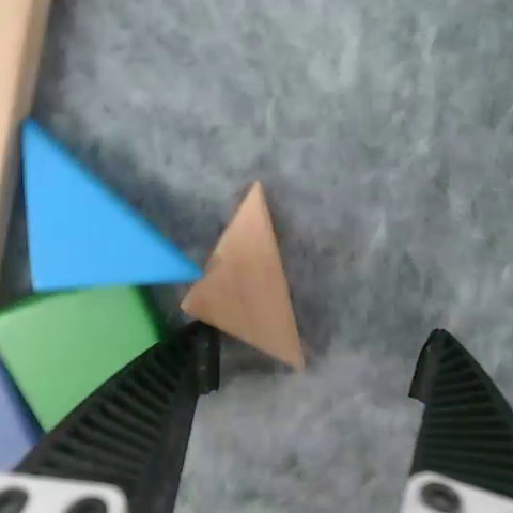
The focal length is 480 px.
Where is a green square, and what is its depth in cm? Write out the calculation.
Location: (62, 342)
Opposite edges: (12, 378), (147, 298)
Size in the image = √((147 - 12)² + (378 - 298)²) = 157 px
Actual size ≈ 3.7 cm
Depth = focal length × actual size / size in the image = 480 × 3.7 / 157 = 11.3 cm
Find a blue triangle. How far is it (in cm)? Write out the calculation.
Location: (89, 239)
Opposite edges: (35, 288), (116, 196)
Size in the image = √((116 - 35)² + (288 - 196)²) = 123 px
Actual size ≈ 2.7 cm
Depth = focal length × actual size / size in the image = 480 × 2.7 / 123 = 10.5 cm
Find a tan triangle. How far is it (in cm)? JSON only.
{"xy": [241, 296], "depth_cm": 11.2}
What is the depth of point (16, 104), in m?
0.10
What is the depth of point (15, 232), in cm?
11.3
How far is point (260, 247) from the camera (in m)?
0.11
